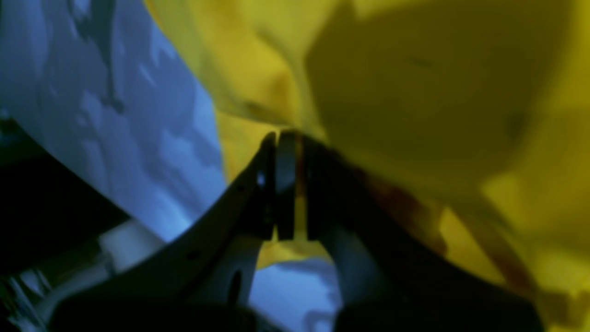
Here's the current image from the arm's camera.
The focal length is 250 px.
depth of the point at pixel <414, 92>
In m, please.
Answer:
0.088
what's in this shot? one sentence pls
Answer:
A dark gripper is up close against some draped yellow material, with a pale bluish surface behind it on the left.
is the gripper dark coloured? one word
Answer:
Yes
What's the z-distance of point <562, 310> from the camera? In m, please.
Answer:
0.089
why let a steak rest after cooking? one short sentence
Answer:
Resting helps the meat hold on to its juices when you cut it.
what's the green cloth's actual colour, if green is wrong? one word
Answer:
Yellow
